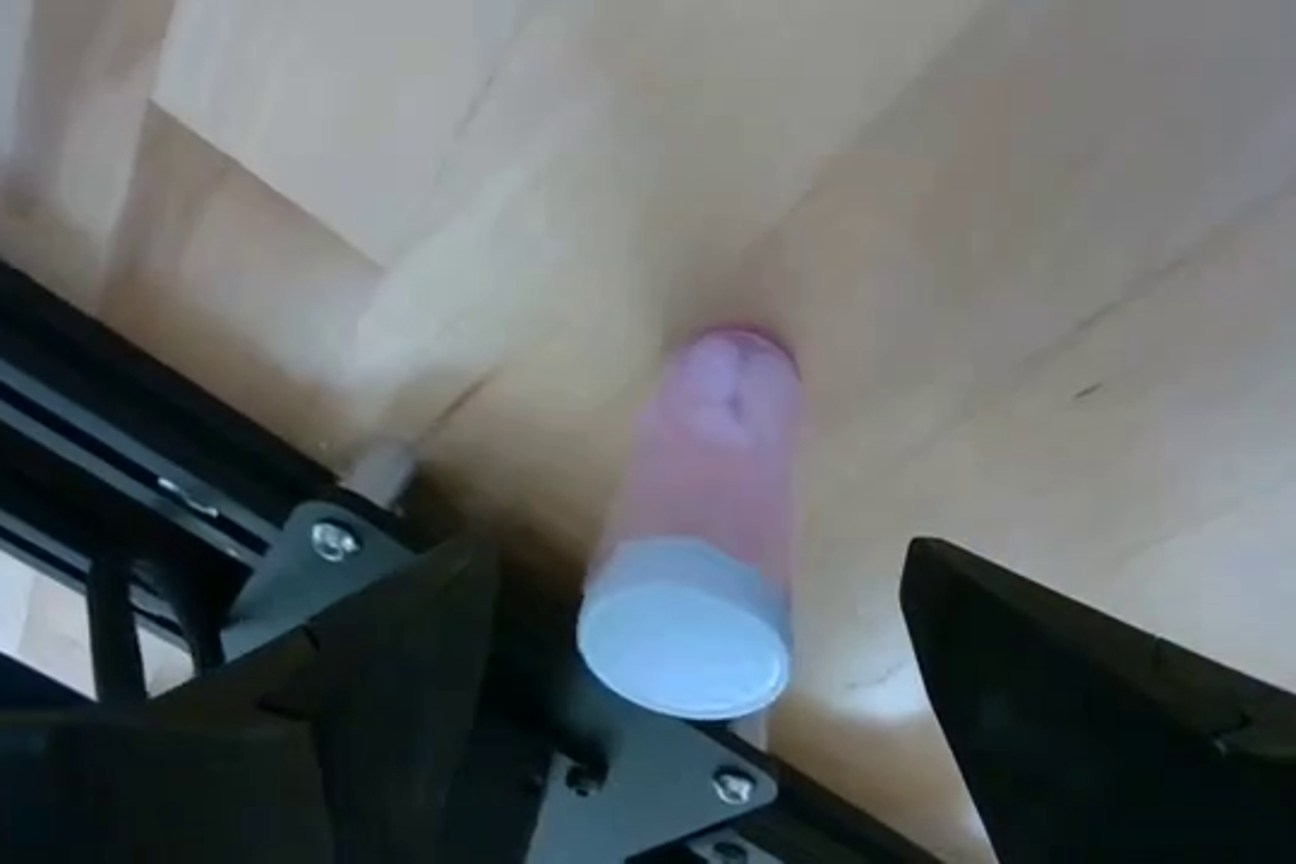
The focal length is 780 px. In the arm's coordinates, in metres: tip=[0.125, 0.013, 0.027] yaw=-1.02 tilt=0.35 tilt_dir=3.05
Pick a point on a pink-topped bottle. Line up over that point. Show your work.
Pink-topped bottle: at (687, 589)
Spot straight below the gripper: (705, 574)
Gap right in the image ≈ -0.001 m
Gap up in the image ≈ 0.011 m
Image right, in the arm's axes = (cos(yaw), sin(yaw)) = (cos(-1.02), sin(-1.02)) = (0.523, -0.852)
Image up, in the arm's axes = (-sin(yaw), cos(yaw)) = (0.852, 0.523)
Move = gap right × image right + gap up × image up = -0.001 × (0.523, -0.852) + 0.011 × (0.852, 0.523) = (0.009, 0.007) m
Goal = tip + move = (0.125, 0.013) + (0.009, 0.007) = (0.134, 0.020) m
Length of the move = √(0.009² + 0.007²) = 0.011 m
Lined up before moving (within 0.02 m)? 0.011 < 0.02, so yes
